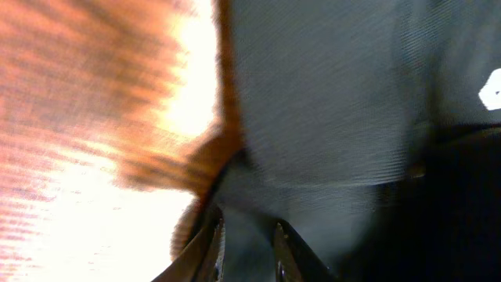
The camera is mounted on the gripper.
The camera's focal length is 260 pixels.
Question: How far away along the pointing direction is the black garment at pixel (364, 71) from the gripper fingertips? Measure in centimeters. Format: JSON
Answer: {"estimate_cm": 2.6}

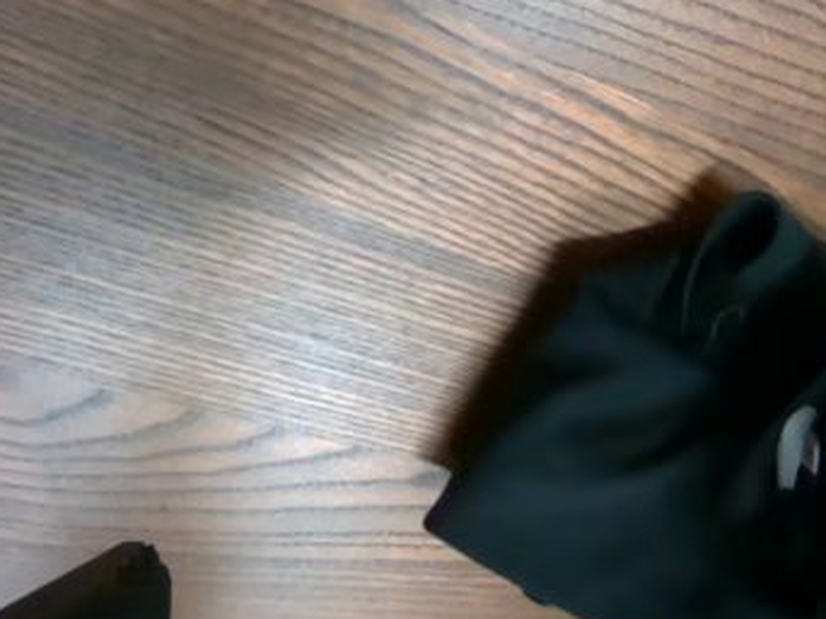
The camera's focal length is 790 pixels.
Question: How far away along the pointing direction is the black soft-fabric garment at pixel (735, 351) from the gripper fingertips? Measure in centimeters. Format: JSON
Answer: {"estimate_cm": 19.2}

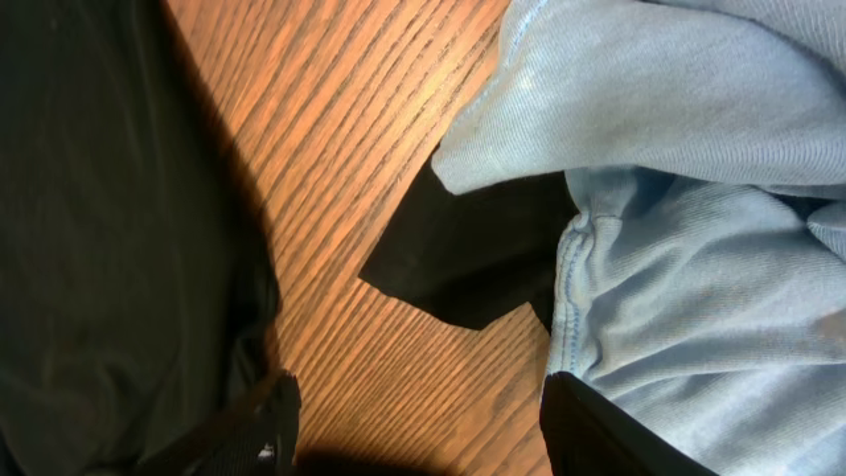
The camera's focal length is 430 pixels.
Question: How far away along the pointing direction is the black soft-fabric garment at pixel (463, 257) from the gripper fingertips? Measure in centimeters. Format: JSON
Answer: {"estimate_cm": 7.2}

